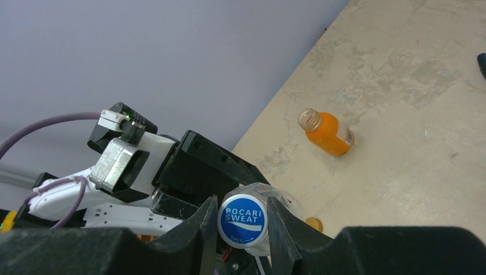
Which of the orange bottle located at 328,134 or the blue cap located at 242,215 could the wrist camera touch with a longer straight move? the orange bottle
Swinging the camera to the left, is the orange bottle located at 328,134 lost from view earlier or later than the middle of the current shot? earlier
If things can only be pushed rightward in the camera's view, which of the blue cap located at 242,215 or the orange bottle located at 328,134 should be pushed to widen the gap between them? the orange bottle
